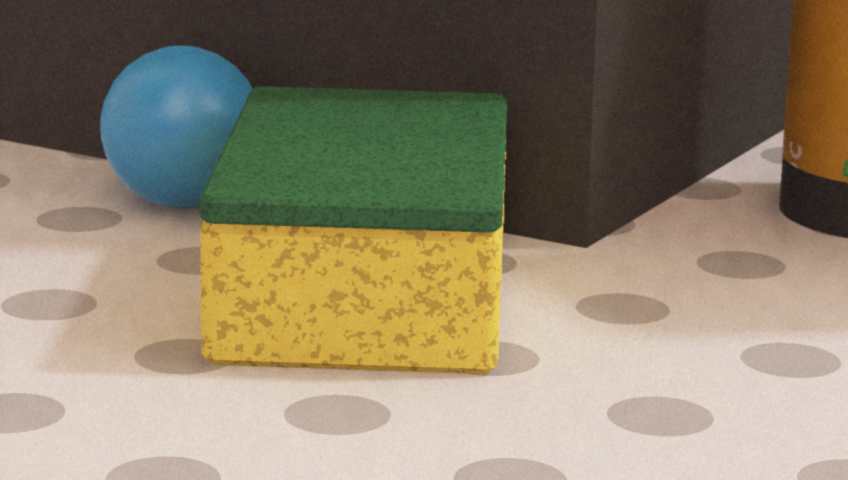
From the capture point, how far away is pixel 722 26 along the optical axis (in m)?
0.66

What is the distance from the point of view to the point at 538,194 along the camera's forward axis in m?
0.60

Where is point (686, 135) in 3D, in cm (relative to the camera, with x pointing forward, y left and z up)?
(64.5, -7.2, 2.9)

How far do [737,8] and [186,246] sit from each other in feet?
0.58

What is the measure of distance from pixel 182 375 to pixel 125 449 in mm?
42

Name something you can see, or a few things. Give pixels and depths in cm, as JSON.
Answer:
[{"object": "sponge", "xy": [356, 232], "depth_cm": 50.1}]

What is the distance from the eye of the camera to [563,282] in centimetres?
57.1

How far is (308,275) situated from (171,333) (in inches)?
1.77

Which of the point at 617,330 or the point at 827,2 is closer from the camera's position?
the point at 617,330

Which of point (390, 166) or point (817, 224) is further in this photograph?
point (817, 224)

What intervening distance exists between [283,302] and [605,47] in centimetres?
12.8

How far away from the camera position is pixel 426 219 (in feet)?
1.64

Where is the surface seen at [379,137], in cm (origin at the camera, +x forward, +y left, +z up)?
(54.9, 1.0, 2.4)

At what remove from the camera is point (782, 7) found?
695mm

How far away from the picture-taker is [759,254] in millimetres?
596

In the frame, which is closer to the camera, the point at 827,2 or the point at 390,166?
the point at 390,166

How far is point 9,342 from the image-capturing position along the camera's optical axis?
0.52m

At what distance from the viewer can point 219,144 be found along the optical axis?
0.60 m
